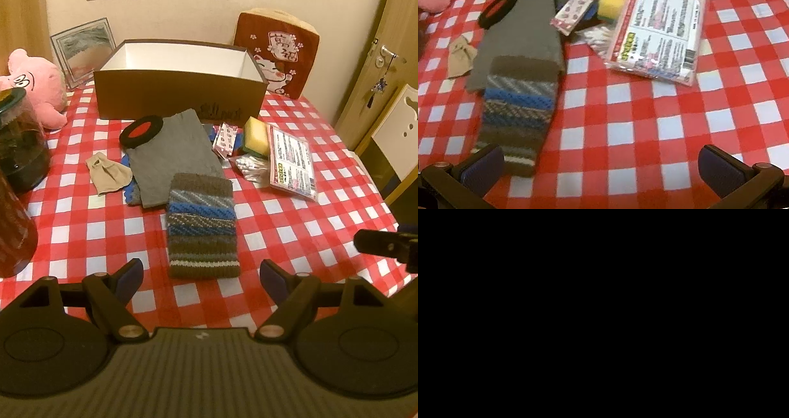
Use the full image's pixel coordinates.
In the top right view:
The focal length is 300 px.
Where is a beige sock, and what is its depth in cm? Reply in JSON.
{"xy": [460, 55], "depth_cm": 44.3}
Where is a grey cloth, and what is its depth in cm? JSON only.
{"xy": [526, 34], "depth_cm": 41.5}
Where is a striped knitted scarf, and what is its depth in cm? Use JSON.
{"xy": [517, 103], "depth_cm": 34.9}
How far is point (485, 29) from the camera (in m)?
0.48
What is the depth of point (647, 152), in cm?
30.3
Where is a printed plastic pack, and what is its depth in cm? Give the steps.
Location: (660, 30)
Opposite edges: (616, 21), (701, 41)
Size in the image = √((701 - 616)² + (41 - 21)²) = 87 px
Actual size ≈ 10.8 cm
Depth = focal length · actual size / size in the image = 300 · 10.8 / 87 = 37.2 cm
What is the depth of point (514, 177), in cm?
31.4
